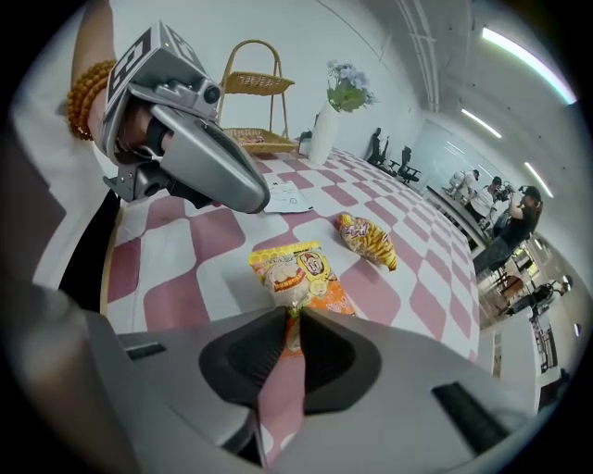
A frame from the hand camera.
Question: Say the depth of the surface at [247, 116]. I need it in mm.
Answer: approximately 872 millimetres

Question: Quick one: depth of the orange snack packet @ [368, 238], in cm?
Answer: approximately 16.9 centimetres

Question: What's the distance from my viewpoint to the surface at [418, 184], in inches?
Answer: approximately 129.8 inches

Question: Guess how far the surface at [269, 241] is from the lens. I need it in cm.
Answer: approximately 17.6 centimetres

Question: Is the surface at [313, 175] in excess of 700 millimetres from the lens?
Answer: no

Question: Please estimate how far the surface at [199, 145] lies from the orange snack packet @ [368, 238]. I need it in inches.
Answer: approximately 7.6 inches

